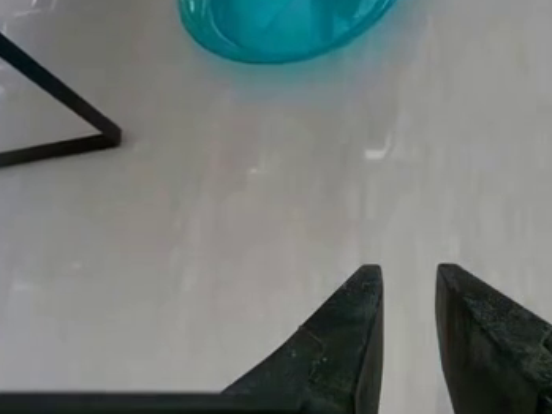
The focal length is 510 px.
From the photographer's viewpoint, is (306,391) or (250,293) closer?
(306,391)

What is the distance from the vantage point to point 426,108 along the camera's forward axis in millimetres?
268

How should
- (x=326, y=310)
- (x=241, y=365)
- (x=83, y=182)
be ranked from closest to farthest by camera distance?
(x=326, y=310), (x=241, y=365), (x=83, y=182)

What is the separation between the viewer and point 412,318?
0.23m

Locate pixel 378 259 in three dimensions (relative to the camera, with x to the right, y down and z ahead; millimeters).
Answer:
(50, 25, 242)

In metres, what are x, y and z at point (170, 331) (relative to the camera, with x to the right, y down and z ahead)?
(-0.050, 0.061, 0.264)

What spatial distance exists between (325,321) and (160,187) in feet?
0.78

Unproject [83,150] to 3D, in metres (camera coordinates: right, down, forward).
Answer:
(-0.114, -0.034, 0.332)

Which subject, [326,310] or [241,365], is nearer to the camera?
[326,310]

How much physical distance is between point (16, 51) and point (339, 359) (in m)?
0.25

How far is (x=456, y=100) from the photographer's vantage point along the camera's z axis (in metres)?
0.26

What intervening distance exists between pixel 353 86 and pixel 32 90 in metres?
0.22

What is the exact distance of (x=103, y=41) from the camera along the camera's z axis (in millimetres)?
373

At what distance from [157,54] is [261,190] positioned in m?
0.13

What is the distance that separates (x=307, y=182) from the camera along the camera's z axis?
0.27m

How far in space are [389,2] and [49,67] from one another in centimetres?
23.5

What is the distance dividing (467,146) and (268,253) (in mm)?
115

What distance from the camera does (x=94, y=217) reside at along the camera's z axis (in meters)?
0.31

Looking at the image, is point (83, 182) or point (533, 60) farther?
point (83, 182)

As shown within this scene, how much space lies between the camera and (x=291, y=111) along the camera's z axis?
0.30 metres

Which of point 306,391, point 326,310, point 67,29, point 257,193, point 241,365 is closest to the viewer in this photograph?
point 306,391

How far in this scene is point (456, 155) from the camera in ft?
0.82

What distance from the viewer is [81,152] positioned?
0.33m
